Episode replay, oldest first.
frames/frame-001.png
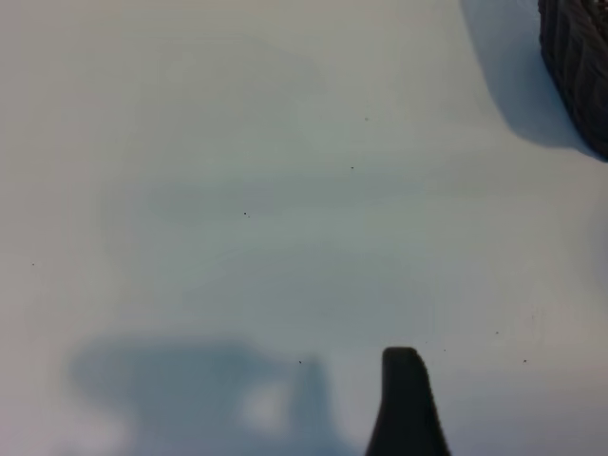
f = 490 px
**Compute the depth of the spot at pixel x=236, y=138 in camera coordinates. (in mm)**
350

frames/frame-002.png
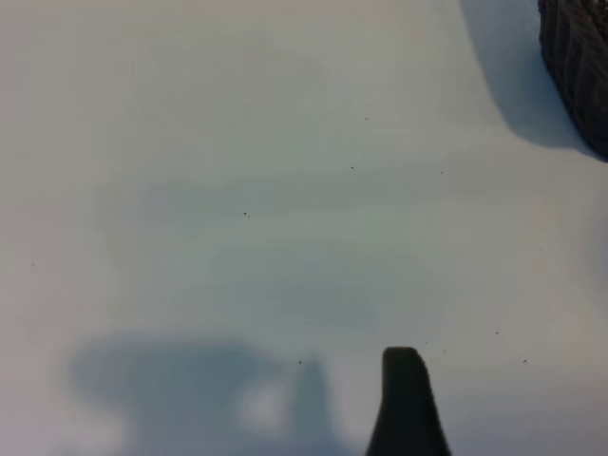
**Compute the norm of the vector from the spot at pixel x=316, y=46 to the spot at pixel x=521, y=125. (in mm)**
168

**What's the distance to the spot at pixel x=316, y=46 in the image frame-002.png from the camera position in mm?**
394

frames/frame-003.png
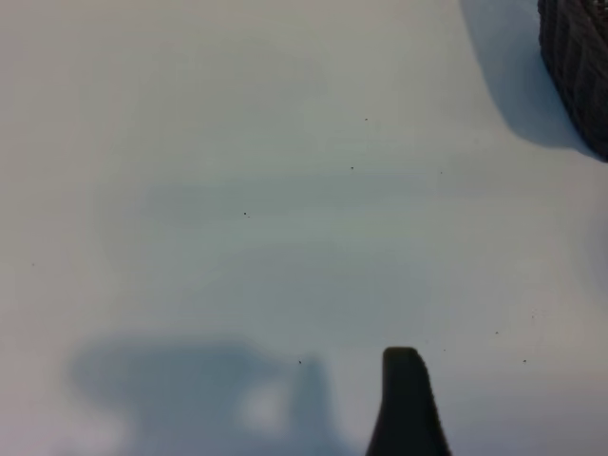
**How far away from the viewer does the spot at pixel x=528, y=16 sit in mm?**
407

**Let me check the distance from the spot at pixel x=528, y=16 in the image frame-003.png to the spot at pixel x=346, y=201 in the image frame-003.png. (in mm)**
235

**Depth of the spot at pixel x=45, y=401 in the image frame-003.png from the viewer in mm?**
266

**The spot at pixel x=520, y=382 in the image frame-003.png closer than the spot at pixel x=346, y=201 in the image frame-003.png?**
Yes

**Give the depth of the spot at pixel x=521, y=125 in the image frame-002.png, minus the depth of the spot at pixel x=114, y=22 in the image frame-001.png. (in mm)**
-61

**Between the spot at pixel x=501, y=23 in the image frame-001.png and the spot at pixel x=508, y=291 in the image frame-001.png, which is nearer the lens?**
spot at pixel x=508, y=291 in the image frame-001.png

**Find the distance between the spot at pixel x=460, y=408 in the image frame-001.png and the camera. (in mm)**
260

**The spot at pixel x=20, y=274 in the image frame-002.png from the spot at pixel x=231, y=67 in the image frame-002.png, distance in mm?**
207

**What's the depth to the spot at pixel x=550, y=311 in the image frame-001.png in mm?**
285

